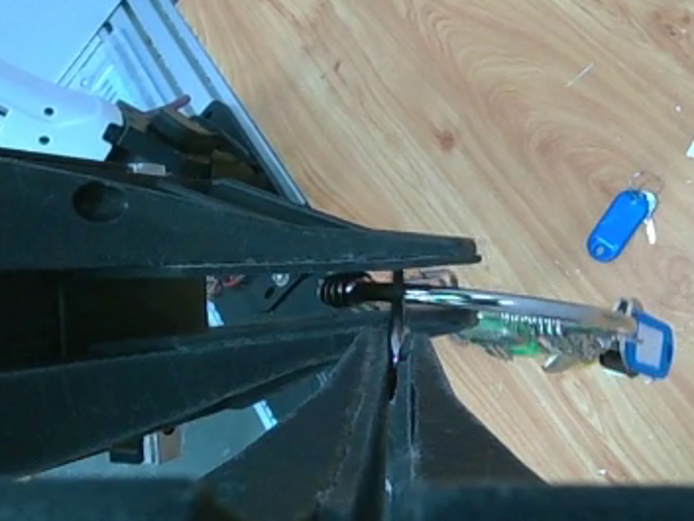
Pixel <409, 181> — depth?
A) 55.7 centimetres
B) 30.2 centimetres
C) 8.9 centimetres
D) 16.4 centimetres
A

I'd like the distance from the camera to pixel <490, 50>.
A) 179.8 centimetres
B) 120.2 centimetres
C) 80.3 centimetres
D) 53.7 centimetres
D

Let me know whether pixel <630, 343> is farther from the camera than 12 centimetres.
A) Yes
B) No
A

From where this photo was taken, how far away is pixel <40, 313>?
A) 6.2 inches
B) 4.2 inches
A

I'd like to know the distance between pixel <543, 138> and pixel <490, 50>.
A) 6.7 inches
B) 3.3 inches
B

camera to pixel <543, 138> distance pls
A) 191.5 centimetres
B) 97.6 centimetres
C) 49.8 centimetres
C

